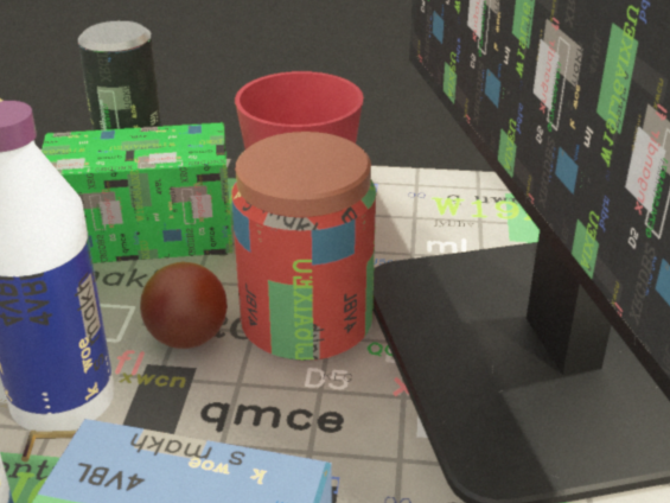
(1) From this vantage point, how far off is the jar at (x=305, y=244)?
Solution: 20.4 inches
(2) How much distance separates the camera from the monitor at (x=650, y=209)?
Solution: 16.2 inches
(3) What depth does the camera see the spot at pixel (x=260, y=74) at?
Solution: 101.0 inches
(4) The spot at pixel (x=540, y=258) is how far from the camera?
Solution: 22.0 inches
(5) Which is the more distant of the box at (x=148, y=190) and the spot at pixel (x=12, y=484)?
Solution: the box at (x=148, y=190)
